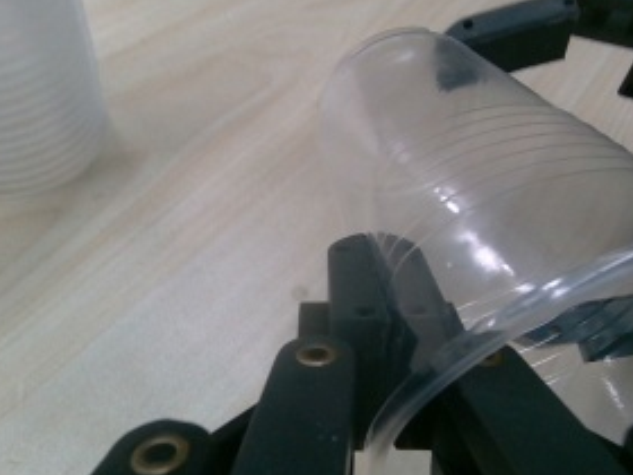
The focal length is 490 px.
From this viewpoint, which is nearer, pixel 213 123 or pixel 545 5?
pixel 545 5

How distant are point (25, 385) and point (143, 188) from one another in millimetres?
81

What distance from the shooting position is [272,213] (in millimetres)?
201

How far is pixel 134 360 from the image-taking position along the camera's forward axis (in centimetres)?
16.0

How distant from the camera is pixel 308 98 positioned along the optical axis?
0.792 ft

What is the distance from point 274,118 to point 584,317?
170mm

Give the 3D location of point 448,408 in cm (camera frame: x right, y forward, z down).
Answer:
(1.9, 6.9, 2.4)

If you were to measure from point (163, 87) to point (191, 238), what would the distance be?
8.1 cm

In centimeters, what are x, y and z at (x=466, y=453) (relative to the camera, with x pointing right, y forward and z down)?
(2.1, 6.6, 3.0)

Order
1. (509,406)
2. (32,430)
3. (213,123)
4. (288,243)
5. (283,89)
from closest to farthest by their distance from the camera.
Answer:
(509,406) < (32,430) < (288,243) < (213,123) < (283,89)

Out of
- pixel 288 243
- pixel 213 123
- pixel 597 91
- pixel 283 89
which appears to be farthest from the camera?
pixel 597 91

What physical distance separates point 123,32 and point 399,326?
22.2 cm

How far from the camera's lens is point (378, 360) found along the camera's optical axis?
80 mm

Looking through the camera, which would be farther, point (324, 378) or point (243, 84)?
point (243, 84)

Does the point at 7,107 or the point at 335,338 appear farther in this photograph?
the point at 7,107

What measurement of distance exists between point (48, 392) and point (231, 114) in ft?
0.443

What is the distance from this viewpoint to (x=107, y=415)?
0.491 feet

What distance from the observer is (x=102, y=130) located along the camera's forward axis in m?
0.199

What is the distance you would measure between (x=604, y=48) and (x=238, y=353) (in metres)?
0.314

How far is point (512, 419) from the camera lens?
0.190 feet

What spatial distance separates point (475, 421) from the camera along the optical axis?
0.197 ft

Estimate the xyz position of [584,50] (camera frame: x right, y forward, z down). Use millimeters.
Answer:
(174, 316, -121)

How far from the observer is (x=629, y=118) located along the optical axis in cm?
28.8
